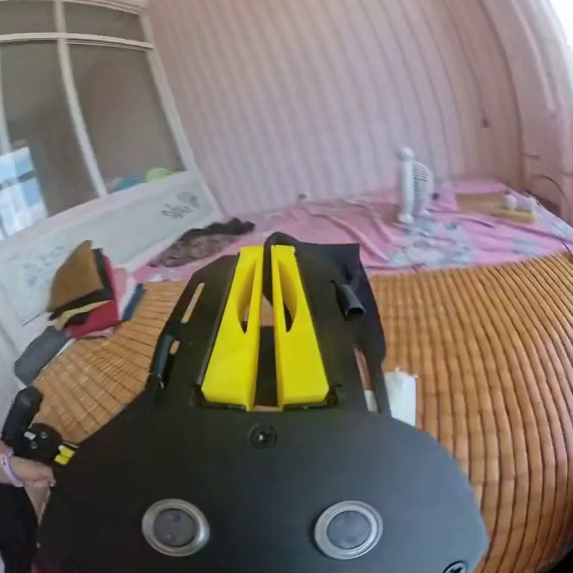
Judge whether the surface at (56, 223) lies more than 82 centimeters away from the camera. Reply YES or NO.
YES
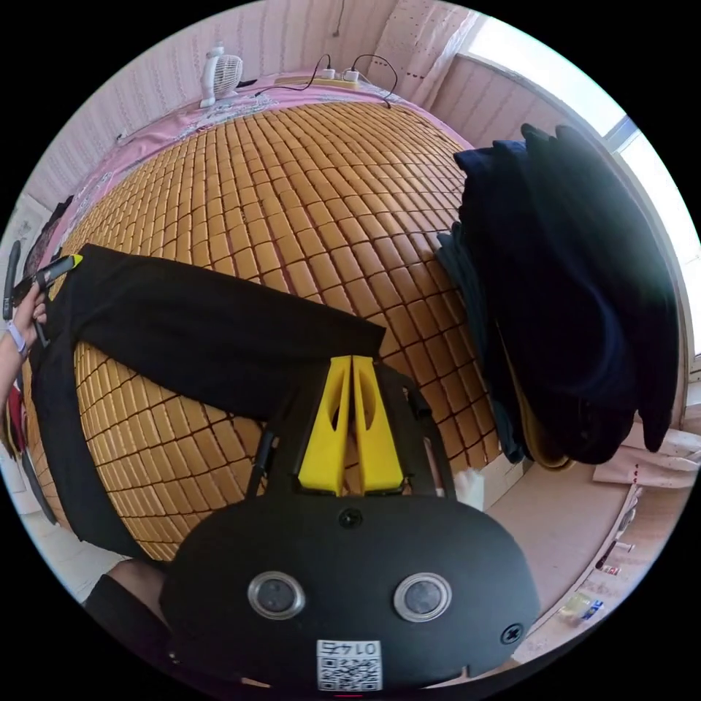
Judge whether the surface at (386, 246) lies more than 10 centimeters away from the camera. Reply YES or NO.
YES
